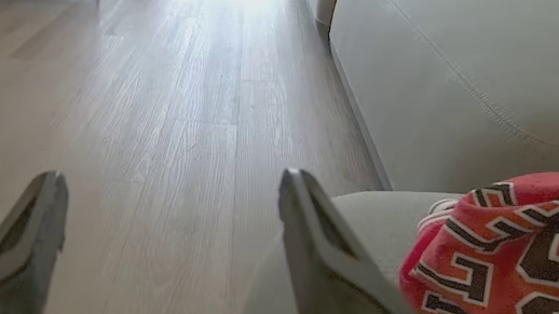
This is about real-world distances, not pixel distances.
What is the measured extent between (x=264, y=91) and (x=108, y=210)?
704 millimetres

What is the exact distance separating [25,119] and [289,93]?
735 millimetres

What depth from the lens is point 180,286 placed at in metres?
0.86

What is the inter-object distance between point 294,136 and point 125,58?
67.0 cm

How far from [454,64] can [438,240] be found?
1.987ft

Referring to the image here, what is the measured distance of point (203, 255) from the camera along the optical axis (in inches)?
36.35

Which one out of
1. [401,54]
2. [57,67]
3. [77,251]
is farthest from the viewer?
[57,67]

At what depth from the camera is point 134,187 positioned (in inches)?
41.84

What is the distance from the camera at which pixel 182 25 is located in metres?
2.05

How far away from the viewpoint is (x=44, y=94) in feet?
4.52

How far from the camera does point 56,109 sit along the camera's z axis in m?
1.31

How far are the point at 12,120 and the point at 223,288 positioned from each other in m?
0.72

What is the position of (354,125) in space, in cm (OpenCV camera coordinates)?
(18.3, -8.1, 143.7)

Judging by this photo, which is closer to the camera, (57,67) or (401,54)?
(401,54)

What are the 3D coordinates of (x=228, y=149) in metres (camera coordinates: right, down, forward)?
(-0.119, -0.015, 1.241)

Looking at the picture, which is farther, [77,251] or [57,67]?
[57,67]

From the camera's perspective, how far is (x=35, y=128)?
1201mm

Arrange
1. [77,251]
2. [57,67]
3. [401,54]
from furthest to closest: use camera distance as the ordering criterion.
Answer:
1. [57,67]
2. [401,54]
3. [77,251]

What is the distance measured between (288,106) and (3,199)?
31.04 inches

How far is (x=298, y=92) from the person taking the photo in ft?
5.17

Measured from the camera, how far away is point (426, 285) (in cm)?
33.5

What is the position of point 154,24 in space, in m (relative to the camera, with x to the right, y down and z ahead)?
(-0.479, -0.512, 2.013)
